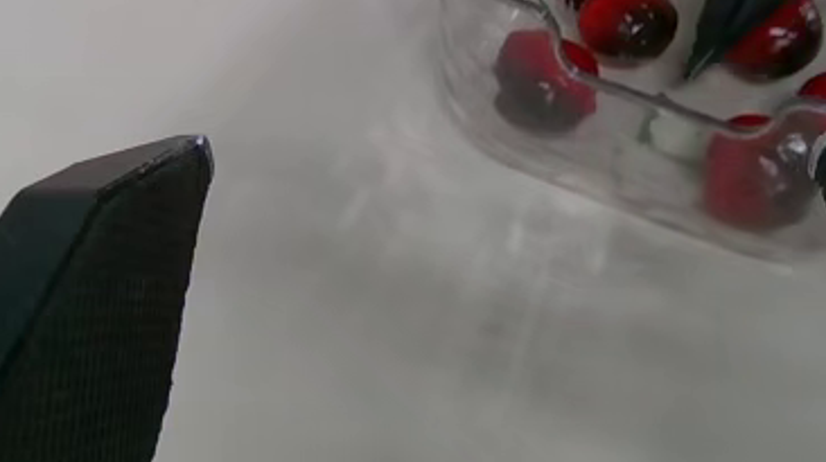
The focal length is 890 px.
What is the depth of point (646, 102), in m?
0.216
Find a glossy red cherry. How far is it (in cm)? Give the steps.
Position in the image: (628, 19)
Edge pixels: (578, 24), (678, 24)
Apparent size = 678 − 578 = 100 px
True size ≈ 3.2 cm
Depth = focal length × true size ÷ apparent size = 890 × 3.2 ÷ 100 = 28.5 cm
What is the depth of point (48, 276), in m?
0.064
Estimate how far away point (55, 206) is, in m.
0.072
